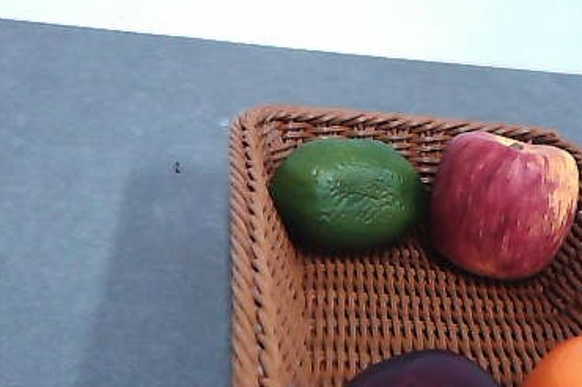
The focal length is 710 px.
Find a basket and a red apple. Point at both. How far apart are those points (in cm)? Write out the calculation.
Basket: pixel (316, 316), depth ~ 32.9 cm
Red apple: pixel (505, 194), depth ~ 33.4 cm
Difference across the image ~ 10.5 cm
Depth difference = 33.4 - 32.9 = 0.5 cm
Distance = sqrt(difference across the image**2 + depth difference**2) = sqrt(10.5**2 + 0.5**2) = 10.5 cm
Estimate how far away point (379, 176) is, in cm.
35.3
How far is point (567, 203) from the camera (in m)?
0.343
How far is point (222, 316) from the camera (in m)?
0.340
